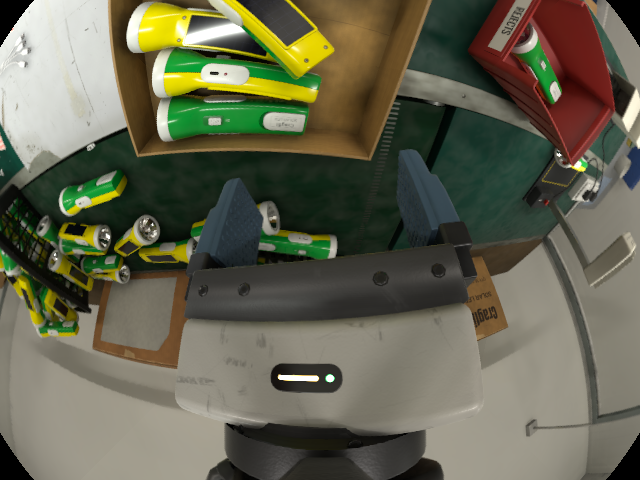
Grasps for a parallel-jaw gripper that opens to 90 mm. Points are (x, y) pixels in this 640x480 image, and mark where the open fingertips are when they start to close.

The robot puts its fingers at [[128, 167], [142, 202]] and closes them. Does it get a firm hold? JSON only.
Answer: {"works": false, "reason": "misses"}

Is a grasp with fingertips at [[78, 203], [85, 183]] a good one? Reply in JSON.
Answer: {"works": false, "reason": "finger_hits_object"}

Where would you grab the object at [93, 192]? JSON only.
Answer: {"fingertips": [[86, 171], [105, 202]]}

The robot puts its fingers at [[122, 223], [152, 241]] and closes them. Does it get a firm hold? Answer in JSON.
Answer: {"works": true}

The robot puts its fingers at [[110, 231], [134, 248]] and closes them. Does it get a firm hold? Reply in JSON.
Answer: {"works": false, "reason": "off_balance"}

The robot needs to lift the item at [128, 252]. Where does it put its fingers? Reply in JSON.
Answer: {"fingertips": [[119, 225], [144, 245]]}

